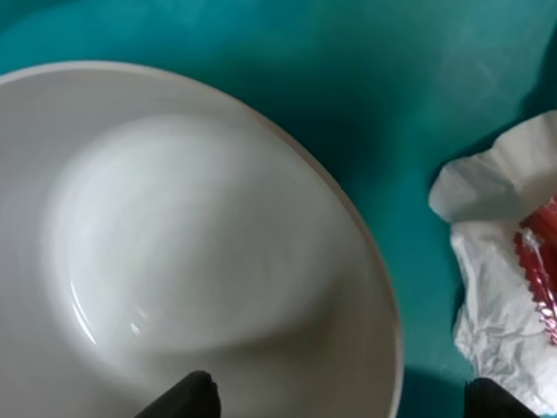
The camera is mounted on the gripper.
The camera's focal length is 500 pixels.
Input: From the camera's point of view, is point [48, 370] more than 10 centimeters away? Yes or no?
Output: yes
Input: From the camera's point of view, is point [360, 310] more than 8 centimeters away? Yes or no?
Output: yes
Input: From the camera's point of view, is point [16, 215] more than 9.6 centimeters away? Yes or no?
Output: yes
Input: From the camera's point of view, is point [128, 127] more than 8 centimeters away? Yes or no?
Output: yes
